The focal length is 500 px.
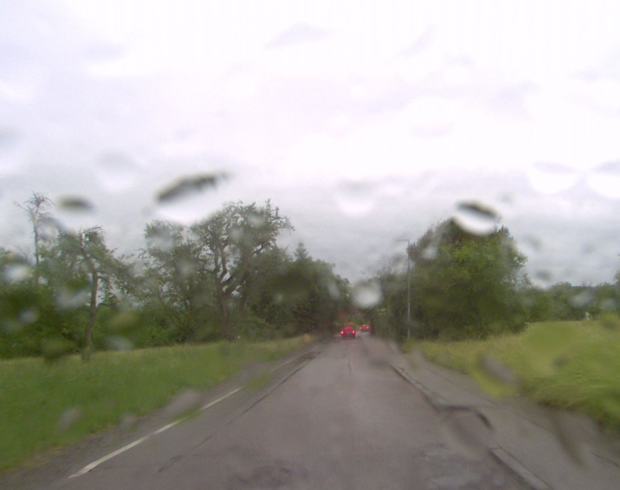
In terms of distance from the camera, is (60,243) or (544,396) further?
(60,243)

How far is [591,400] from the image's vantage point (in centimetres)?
658

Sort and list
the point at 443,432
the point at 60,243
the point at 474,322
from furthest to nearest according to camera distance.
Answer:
the point at 474,322
the point at 60,243
the point at 443,432

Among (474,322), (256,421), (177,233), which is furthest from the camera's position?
(177,233)

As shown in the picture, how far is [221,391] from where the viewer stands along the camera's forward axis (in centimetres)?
1336

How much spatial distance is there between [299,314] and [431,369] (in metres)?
44.9

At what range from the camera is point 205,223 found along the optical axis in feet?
116

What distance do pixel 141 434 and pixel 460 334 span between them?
22.2 meters

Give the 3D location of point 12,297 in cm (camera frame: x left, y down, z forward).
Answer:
(892, 163, 1580)

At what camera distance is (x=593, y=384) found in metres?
6.39

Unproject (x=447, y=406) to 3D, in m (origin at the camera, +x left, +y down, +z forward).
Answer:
(-2.52, 2.90, 8.73)

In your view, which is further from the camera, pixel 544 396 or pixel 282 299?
pixel 282 299

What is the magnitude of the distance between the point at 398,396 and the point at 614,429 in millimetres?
5476

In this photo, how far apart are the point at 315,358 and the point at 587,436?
2182 centimetres

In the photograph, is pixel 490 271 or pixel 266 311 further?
pixel 266 311

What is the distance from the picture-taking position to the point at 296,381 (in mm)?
15262

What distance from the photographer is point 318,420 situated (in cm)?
830

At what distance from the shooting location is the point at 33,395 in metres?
8.89

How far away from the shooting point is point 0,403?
8.35 metres

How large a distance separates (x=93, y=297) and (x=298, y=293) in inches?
1360

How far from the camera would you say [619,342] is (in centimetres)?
892

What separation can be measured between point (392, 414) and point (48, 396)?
6.23 metres

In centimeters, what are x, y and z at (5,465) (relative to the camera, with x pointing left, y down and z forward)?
(357, 257, 586)
